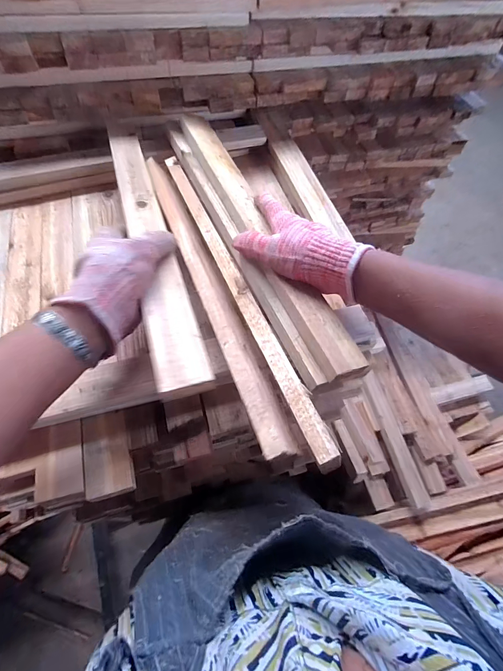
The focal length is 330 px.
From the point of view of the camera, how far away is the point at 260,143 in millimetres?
566

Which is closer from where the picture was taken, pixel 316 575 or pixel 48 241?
pixel 316 575

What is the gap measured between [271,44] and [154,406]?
576mm

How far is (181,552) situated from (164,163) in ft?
1.65

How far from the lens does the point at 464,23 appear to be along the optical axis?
1.768 feet

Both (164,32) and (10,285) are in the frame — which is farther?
(164,32)

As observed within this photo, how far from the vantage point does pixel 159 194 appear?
1.459 ft

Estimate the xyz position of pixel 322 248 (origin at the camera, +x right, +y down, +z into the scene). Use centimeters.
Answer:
(6.9, -8.5, 31.5)

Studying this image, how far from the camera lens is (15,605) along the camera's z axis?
1.51m

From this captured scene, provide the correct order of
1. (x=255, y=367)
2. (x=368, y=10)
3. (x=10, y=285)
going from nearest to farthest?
(x=255, y=367) < (x=10, y=285) < (x=368, y=10)

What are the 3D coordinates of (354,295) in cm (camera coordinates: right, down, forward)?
(10.3, -4.0, 32.6)

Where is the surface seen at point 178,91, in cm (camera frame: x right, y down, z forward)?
(-12.1, -40.5, 54.0)

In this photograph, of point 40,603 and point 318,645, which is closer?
point 318,645

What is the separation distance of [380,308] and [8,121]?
622 millimetres

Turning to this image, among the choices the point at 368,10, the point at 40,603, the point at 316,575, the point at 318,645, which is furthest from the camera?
the point at 40,603

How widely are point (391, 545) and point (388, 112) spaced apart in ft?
2.49

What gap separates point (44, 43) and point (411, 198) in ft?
2.64

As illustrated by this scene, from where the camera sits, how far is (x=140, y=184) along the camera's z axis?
42.0 centimetres

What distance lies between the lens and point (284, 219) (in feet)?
1.18

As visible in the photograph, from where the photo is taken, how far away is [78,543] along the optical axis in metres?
1.77

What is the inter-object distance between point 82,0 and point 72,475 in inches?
23.45

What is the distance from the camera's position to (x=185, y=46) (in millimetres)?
493

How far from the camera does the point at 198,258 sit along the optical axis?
14.55 inches
